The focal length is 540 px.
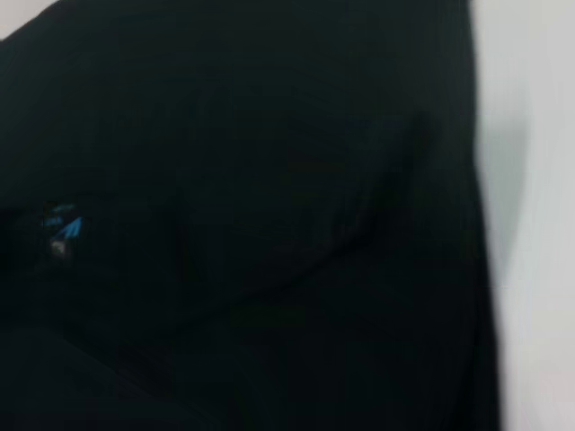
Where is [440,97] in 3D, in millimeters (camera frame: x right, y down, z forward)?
(77, -63, 286)

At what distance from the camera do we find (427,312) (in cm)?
24.3

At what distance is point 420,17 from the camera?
12.35 inches

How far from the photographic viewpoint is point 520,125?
10.19 inches

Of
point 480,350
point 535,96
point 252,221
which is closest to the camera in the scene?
point 480,350

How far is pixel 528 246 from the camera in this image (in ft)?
0.766

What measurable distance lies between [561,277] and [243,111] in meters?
0.210

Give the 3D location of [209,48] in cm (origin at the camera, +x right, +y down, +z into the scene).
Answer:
(-6.0, -12.1, 39.2)

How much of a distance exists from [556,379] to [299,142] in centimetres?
17.9

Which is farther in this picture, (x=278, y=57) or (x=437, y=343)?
(x=278, y=57)

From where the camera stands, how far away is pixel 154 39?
0.427 metres

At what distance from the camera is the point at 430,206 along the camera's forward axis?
0.263 meters

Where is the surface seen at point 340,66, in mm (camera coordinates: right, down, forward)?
(29, -90, 326)

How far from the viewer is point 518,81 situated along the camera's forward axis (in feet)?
0.883

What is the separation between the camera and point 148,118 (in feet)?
1.285

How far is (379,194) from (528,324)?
0.094m

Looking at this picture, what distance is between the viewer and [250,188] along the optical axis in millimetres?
320

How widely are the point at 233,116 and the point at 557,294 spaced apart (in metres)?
0.218

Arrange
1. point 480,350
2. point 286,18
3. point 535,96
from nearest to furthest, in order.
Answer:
point 480,350 → point 535,96 → point 286,18

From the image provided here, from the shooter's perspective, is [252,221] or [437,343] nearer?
[437,343]

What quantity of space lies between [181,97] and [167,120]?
0.020 meters

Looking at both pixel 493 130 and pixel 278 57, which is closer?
pixel 493 130
